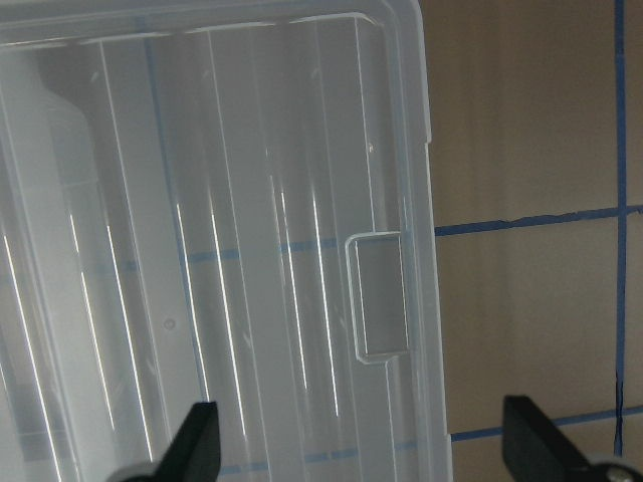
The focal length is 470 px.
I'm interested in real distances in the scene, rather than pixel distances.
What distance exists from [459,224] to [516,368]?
0.587ft

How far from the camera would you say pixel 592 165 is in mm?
491

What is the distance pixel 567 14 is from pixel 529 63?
0.06 meters

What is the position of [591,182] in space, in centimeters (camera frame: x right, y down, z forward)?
(28.3, -6.2, 49.4)

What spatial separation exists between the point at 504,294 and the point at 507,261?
37 millimetres

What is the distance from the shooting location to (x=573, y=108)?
0.48m

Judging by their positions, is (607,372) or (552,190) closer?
(552,190)

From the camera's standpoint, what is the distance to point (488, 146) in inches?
18.80

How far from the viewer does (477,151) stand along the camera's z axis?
1.566 ft

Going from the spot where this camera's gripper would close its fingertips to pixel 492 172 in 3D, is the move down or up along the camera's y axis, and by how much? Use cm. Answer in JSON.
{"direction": "up", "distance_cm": 12.9}

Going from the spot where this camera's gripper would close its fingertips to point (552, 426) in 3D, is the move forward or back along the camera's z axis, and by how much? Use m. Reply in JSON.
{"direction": "back", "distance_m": 0.036}

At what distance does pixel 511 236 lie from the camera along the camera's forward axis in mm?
496

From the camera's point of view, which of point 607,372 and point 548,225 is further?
point 607,372

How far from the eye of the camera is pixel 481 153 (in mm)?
478

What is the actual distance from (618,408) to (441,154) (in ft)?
1.21

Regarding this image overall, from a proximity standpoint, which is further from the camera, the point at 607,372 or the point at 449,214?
the point at 607,372

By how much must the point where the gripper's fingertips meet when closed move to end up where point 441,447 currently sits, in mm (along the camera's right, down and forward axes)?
(69, 84, 160)

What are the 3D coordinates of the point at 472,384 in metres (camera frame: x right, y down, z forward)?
(0.166, 0.160, 0.521)

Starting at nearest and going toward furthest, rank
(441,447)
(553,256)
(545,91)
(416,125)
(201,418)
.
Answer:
1. (201,418)
2. (416,125)
3. (441,447)
4. (545,91)
5. (553,256)

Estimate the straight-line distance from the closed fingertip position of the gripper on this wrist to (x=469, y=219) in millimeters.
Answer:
366

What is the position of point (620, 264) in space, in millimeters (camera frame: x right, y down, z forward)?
(326, 26, 512)

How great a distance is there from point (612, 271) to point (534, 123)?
0.19 meters

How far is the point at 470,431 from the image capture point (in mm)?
531

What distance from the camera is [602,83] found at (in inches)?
18.79

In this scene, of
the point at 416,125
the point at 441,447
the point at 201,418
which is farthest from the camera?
the point at 441,447

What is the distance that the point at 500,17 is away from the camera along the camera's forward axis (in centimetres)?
45.6

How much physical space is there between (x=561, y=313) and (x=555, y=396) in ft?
0.32
